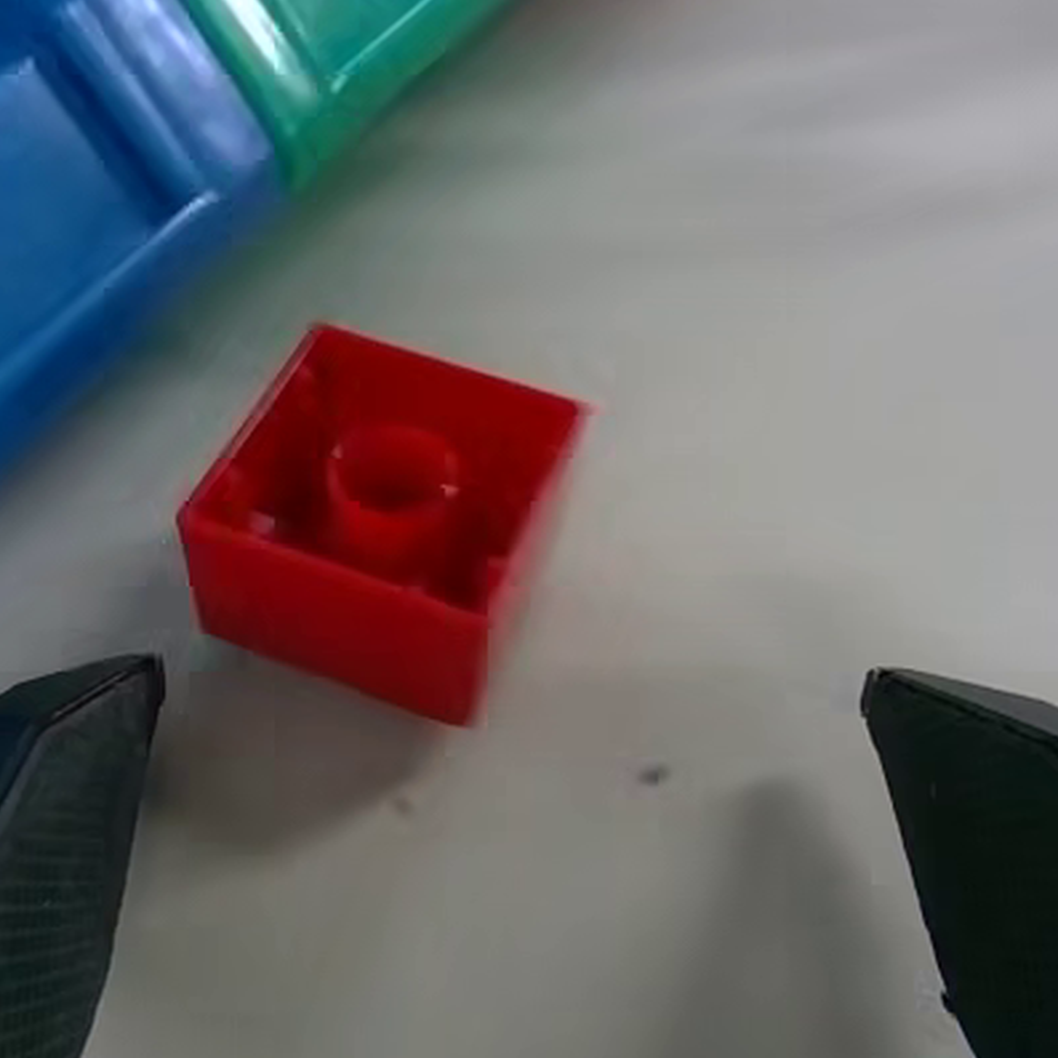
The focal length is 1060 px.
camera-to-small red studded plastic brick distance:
0.107m
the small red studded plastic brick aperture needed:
0.033m
